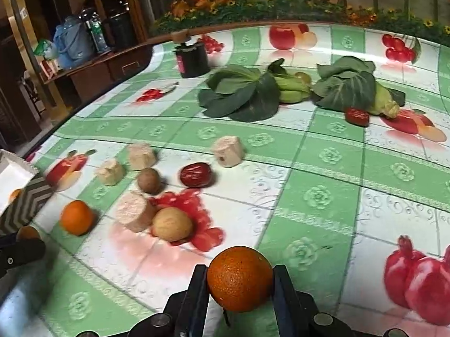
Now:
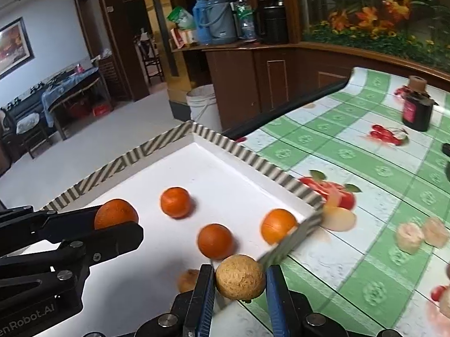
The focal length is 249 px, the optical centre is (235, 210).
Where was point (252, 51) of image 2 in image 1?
[107, 62]
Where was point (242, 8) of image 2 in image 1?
[96, 24]
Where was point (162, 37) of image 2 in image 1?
[35, 72]
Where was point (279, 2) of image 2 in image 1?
[126, 8]
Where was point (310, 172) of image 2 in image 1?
[69, 153]
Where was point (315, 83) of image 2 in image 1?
hidden
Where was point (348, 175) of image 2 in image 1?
[94, 143]
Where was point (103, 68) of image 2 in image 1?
out of view
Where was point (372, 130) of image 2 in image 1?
[141, 96]
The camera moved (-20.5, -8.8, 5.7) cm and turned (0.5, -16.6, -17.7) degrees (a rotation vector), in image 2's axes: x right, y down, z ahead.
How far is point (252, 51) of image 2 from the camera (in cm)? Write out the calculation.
In image 1: (107, 62)
Lens distortion: too large to triangulate
Depth ≈ 116.9 cm
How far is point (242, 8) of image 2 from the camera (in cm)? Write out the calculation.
In image 1: (96, 24)
Lens distortion: too large to triangulate
Depth ≈ 119.4 cm
